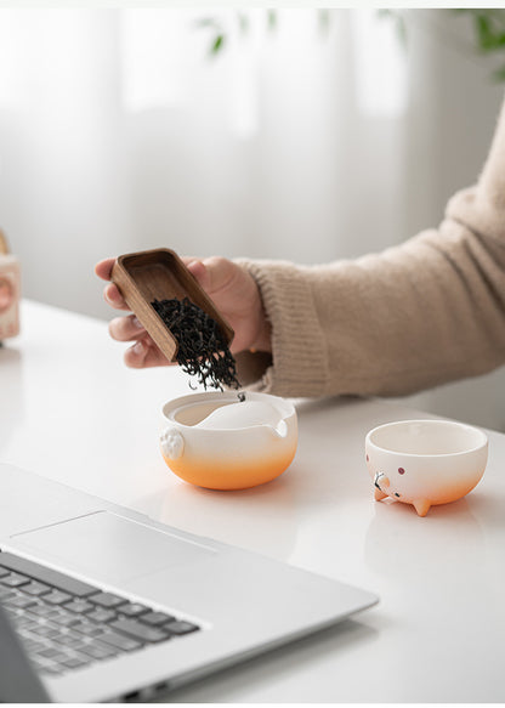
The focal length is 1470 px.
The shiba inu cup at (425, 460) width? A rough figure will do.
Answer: approx. 8cm
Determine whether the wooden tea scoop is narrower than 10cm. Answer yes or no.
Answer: yes
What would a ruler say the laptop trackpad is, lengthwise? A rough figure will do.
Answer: approx. 12cm
